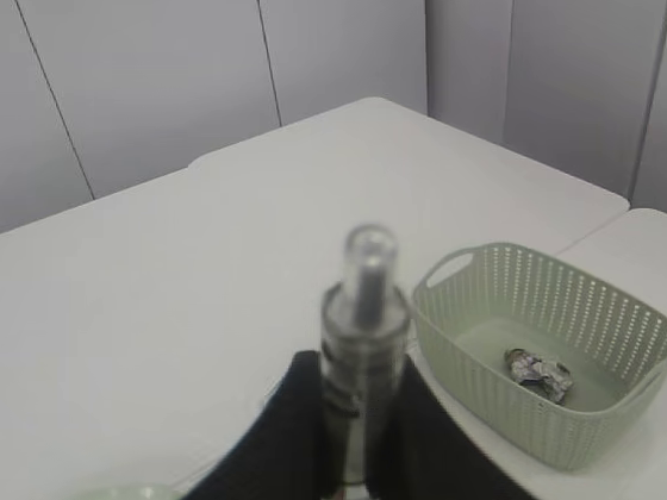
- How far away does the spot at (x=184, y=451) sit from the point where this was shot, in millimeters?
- The depth is 555 millimeters.
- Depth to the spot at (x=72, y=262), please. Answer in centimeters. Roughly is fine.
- 84 centimeters from the camera.
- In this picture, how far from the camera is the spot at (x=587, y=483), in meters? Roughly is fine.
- Around 0.48 meters.
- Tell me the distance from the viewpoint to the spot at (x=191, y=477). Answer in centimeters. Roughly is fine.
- Roughly 53 centimeters.
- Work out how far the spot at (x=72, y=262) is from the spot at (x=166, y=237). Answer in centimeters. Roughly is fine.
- Close to 13 centimeters.
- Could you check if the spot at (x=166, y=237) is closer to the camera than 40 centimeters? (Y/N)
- N.
